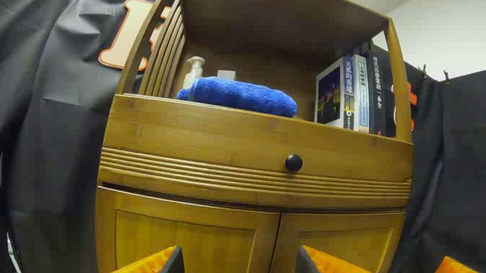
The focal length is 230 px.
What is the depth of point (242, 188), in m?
0.301
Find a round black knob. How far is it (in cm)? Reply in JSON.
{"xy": [294, 162], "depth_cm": 30.7}
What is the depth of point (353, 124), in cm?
48.4
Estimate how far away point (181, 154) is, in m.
0.297
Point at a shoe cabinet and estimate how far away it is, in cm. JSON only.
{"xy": [253, 169], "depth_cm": 30.6}
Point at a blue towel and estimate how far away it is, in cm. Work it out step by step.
Position in the image: (239, 96)
Opposite edges: (192, 87), (296, 104)
Size in pixels = √((296 - 192)² + (104 - 87)²) = 105 px
Real size ≈ 17.1 cm
Distance from the camera = focal length · real size / size in pixels = 230 · 17.1 / 105 = 37.5 cm
